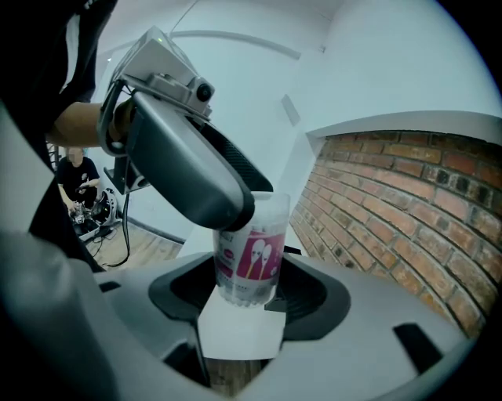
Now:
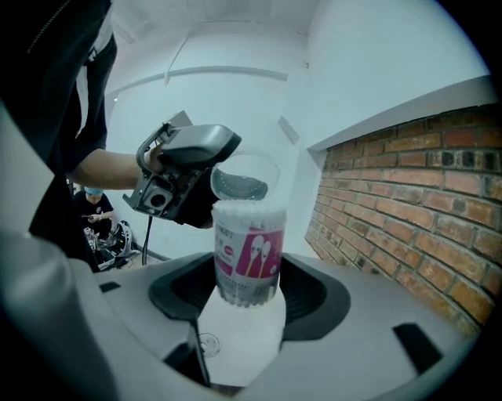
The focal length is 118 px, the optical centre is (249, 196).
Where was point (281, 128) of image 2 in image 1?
[283, 106]
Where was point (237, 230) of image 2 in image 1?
moved
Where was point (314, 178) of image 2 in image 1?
[307, 163]
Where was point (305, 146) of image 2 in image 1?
[304, 130]
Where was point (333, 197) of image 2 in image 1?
[323, 186]
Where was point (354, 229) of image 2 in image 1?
[337, 220]
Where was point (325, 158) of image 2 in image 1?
[322, 146]
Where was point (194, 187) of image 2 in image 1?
moved
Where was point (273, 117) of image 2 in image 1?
[277, 93]
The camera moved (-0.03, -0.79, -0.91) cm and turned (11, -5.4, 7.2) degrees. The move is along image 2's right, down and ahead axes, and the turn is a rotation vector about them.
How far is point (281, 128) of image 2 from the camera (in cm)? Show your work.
In image 1: (283, 106)
Lens distortion: too large to triangulate
Depth ≈ 87.2 cm
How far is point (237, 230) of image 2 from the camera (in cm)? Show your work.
In image 1: it moved, so can't triangulate
Depth ≈ 6.0 cm
